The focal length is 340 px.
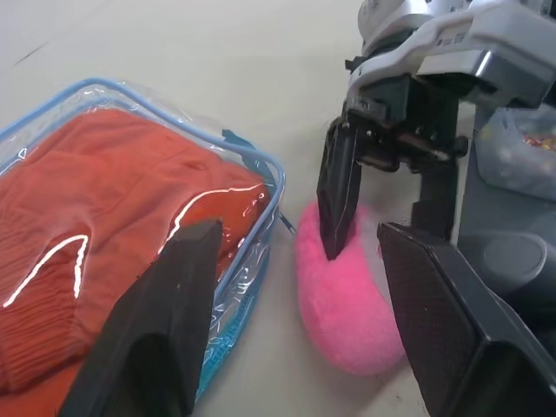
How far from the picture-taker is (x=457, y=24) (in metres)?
0.130

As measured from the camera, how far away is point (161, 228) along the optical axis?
7.53 inches

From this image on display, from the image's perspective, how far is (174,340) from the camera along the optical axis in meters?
0.060

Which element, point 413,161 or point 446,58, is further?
point 413,161

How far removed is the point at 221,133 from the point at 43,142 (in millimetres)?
126

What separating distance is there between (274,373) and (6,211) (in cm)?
18.2

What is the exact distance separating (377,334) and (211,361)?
8.6 centimetres

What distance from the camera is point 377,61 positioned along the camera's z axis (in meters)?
0.172

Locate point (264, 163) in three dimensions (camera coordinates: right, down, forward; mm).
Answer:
(-10, -33, 245)

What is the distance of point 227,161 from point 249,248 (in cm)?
7.1

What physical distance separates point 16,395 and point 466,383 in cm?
19.7

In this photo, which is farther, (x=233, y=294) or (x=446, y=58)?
(x=233, y=294)

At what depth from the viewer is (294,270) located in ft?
0.664

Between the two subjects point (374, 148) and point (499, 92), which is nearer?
point (499, 92)

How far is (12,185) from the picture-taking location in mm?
214

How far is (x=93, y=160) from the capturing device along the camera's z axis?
221 millimetres

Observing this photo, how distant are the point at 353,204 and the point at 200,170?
9.6 centimetres

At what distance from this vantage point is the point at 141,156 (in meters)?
0.218

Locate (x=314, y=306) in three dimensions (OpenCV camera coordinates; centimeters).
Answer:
(1.9, 5.0, 17.7)

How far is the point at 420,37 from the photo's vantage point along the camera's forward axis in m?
0.146

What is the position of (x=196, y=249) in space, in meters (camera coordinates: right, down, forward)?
(-0.018, 0.009, 0.077)
